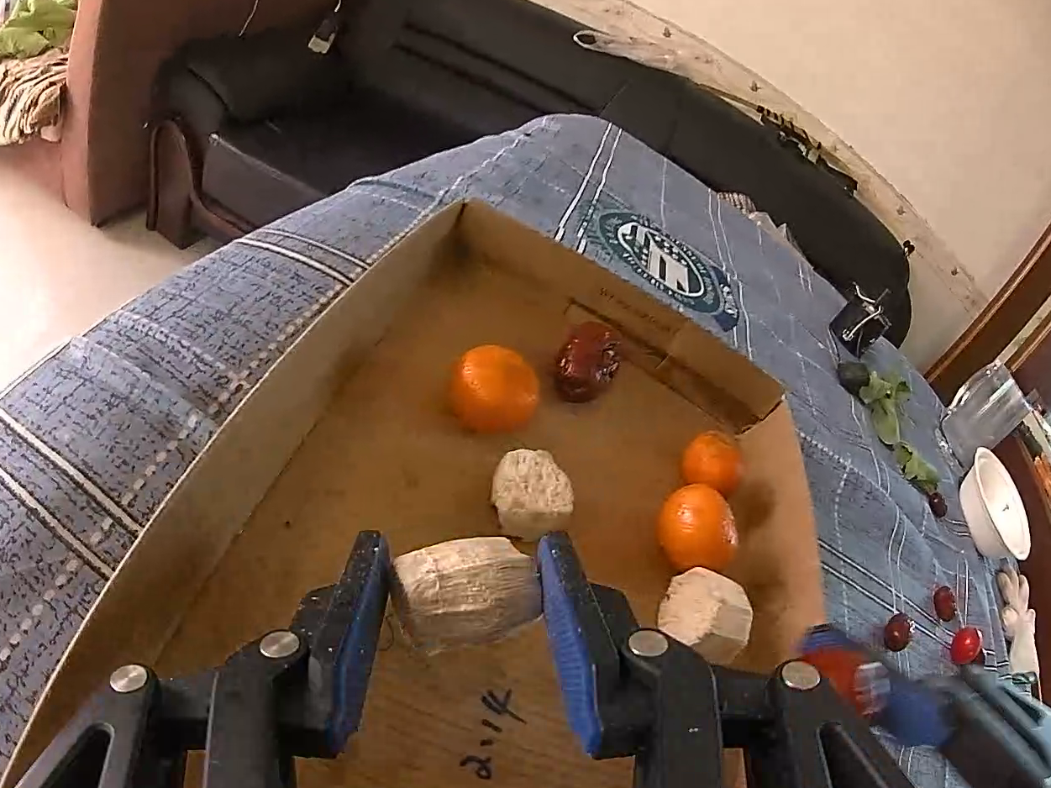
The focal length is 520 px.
[request] Quick check: width of the wrinkled red date near <590, 358>?
[reply] 2.6 centimetres.
[request] In terms of depth, which comes first from the camera: the wrinkled red date near <590, 358> or the cardboard box near <347, 441>?
[reply] The cardboard box.
